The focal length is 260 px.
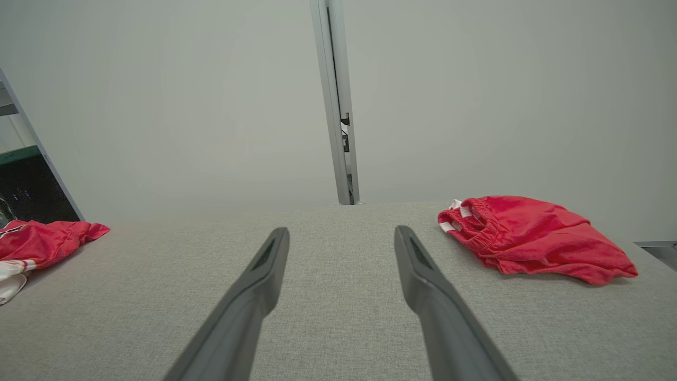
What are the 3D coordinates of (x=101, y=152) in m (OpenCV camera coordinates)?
(-0.748, -0.122, 0.823)

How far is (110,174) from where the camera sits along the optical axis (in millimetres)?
855

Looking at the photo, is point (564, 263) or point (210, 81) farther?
point (210, 81)

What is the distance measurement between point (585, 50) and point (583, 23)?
5.9cm

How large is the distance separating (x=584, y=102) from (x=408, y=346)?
2.503ft

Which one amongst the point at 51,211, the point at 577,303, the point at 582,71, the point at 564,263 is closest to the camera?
the point at 577,303

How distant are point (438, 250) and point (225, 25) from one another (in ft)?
2.298

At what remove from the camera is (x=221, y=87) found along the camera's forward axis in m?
0.705

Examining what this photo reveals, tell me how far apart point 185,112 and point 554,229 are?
0.850 meters

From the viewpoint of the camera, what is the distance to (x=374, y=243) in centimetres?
35.5

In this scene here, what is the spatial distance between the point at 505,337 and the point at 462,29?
2.100 ft

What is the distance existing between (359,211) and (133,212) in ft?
2.847

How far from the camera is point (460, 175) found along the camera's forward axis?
0.737 m

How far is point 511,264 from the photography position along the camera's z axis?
0.267 meters

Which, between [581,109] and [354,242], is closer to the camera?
[354,242]

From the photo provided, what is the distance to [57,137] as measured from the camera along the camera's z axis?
32.09 inches

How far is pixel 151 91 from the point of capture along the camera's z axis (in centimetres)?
72.7

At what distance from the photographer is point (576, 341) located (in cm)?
20.4

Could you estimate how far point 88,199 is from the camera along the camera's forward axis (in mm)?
907

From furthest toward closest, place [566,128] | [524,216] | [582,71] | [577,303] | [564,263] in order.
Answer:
[566,128] > [582,71] > [524,216] > [564,263] > [577,303]

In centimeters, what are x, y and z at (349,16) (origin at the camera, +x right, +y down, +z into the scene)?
(3.3, -40.8, 61.5)

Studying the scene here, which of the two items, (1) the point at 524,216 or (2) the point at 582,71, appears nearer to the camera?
(1) the point at 524,216

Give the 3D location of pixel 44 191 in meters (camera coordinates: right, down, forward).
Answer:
(-1.797, 0.009, 1.555)
